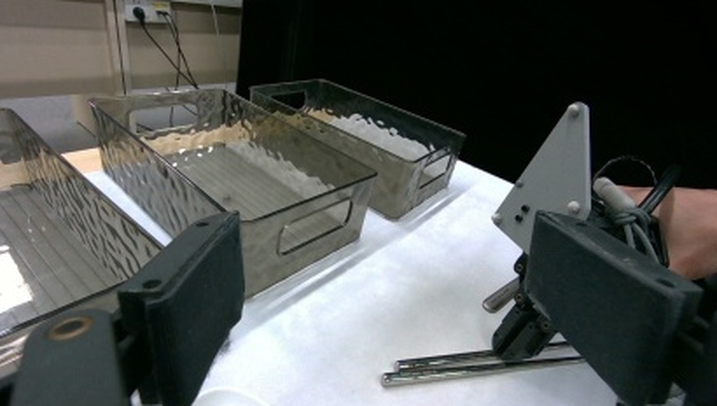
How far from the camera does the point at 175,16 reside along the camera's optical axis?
5.521 ft

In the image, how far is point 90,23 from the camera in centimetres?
147.2

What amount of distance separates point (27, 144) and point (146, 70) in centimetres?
162.2

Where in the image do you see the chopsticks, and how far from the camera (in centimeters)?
[459, 366], 27.6 centimeters

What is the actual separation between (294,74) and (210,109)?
92.4cm

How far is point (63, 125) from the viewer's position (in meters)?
1.56

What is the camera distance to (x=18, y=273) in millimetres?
269

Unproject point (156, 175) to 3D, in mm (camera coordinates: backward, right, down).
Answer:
(-315, -168, -23)

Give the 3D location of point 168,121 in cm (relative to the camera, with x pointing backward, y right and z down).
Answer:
(-44.8, -22.5, -9.6)

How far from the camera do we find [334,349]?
27.0 centimetres

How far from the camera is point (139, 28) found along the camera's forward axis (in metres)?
1.60

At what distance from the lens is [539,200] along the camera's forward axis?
0.725 feet

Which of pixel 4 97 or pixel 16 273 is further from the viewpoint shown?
pixel 4 97

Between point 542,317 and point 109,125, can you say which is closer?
point 542,317

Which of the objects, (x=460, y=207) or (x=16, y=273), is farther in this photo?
(x=460, y=207)

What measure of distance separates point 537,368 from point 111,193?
417 mm

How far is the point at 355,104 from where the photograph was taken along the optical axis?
0.59 meters

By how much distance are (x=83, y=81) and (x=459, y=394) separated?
1857 mm
